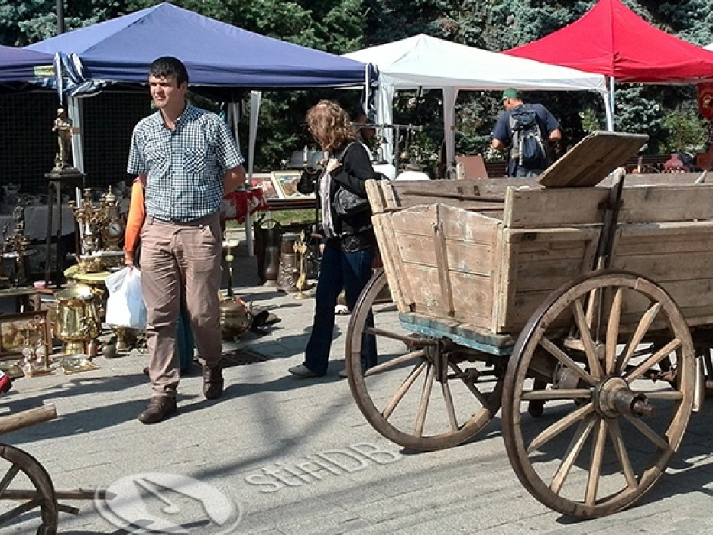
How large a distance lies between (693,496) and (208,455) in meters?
2.15

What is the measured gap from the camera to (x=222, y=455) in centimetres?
564

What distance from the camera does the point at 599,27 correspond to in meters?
14.9

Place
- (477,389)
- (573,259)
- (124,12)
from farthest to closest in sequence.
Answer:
1. (124,12)
2. (477,389)
3. (573,259)

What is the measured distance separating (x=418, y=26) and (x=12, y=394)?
54.6ft

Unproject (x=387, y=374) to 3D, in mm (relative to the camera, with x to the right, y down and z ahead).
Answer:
(191, 652, 7478)

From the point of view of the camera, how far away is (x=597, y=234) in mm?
4628

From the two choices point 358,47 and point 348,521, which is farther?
point 358,47

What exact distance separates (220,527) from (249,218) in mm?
8860

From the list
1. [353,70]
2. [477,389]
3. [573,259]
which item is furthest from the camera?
[353,70]

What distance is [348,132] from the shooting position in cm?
686

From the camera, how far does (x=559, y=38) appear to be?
15251mm

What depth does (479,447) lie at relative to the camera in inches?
223

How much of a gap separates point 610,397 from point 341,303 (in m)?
5.31

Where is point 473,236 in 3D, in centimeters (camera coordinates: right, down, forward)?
(45, -12, 470)

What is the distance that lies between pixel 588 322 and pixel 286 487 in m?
1.50

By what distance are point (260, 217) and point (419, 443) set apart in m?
7.75

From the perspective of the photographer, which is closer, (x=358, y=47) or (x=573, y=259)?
(x=573, y=259)

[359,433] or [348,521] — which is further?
[359,433]

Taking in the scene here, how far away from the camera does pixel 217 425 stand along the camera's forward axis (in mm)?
6187

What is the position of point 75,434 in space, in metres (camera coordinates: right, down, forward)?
(-1.37, 0.82, 6.05)

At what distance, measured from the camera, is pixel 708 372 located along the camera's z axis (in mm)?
6558

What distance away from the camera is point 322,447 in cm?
578
